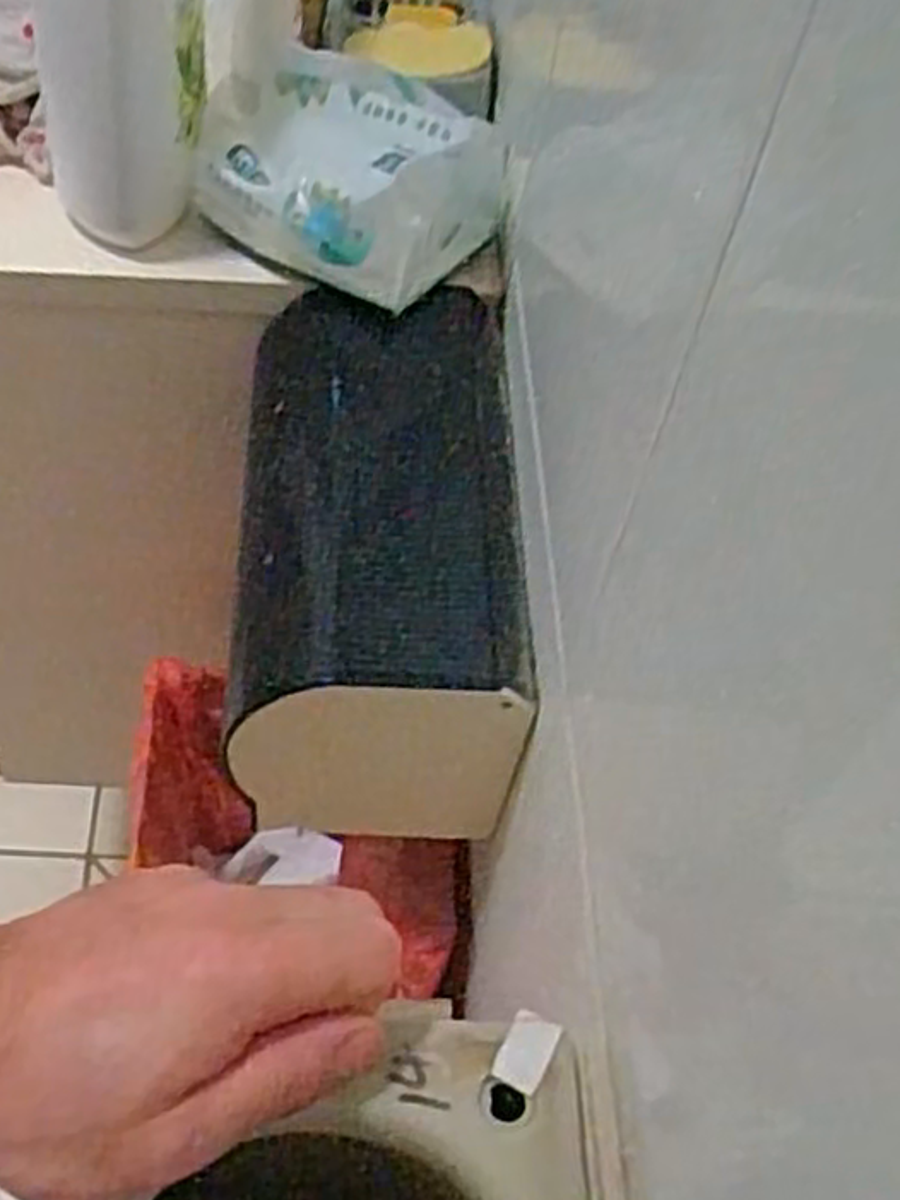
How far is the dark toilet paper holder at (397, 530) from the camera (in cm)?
55.4
